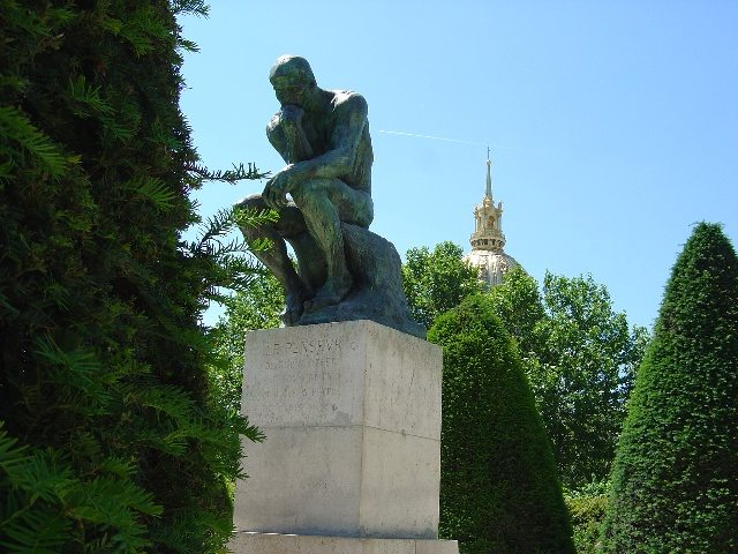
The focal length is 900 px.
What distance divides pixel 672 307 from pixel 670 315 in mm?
132

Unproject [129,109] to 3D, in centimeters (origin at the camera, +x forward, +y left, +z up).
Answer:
(255, 68, 48)

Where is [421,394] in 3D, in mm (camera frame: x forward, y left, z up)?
(6980, -407, -909)

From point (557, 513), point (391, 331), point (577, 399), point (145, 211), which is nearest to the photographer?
point (145, 211)

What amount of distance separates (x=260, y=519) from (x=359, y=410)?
116 centimetres

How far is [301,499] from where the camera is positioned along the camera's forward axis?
20.9 ft

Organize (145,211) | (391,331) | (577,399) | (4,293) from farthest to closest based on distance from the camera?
(577,399), (391,331), (145,211), (4,293)

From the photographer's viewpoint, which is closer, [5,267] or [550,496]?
[5,267]

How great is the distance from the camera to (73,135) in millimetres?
2432

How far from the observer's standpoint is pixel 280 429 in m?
6.62

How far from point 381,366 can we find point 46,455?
15.4ft

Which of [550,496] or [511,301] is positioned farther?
[511,301]

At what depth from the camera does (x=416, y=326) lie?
7.35 m

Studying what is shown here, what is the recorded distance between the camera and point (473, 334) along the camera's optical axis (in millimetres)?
15086

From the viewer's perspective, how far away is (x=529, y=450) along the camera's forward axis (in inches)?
545

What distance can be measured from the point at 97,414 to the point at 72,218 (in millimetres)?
480

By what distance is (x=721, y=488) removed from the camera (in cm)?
1259

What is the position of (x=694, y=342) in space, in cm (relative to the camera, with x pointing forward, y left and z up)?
(1364, -494, -99)

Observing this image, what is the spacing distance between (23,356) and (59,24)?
0.83 metres

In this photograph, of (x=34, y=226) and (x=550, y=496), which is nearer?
(x=34, y=226)

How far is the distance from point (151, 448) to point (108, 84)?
105 centimetres

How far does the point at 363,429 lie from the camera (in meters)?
6.18

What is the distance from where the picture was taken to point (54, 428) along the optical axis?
2062 mm
